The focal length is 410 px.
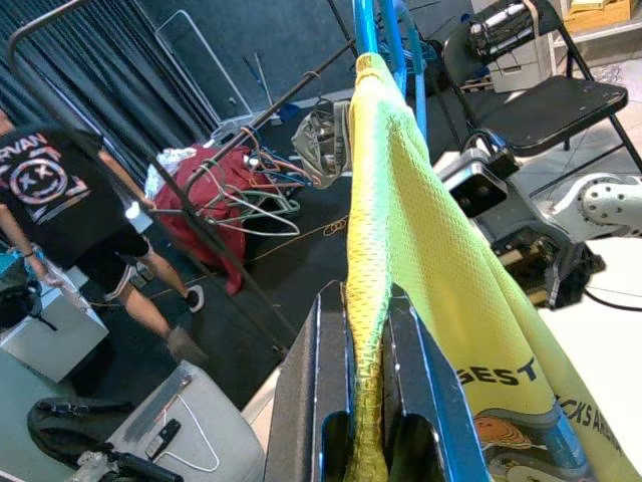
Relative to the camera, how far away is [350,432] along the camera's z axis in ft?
0.225

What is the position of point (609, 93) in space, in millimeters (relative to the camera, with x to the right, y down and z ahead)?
(842, -426, 1182)

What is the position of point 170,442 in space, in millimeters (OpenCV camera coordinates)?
(-381, 509, 1015)

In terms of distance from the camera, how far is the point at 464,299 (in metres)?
0.138

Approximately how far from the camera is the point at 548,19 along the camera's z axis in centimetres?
124.9

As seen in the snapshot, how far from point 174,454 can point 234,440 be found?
16.2cm

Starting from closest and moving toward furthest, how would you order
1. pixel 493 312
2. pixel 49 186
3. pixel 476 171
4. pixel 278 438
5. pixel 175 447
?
pixel 278 438 < pixel 493 312 < pixel 476 171 < pixel 175 447 < pixel 49 186

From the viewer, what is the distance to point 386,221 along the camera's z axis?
0.311 feet

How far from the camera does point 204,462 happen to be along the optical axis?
945 mm

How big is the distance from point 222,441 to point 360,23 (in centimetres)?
101.7

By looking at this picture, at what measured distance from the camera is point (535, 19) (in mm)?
1233

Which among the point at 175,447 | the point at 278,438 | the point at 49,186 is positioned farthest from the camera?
the point at 49,186

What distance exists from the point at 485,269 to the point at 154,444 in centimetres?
114.1

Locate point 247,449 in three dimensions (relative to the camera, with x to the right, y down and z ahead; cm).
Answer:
(-17.3, 48.5, 93.7)

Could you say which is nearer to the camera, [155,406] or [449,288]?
[449,288]

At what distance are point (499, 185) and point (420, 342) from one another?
24.1 centimetres

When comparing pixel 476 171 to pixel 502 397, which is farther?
pixel 476 171

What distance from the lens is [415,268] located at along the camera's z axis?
0.134 meters

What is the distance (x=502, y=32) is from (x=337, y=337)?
147.6 cm

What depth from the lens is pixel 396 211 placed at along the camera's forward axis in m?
0.126

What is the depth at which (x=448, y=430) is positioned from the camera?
0.214 feet

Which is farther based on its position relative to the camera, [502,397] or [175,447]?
[175,447]

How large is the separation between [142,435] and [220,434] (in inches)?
9.86
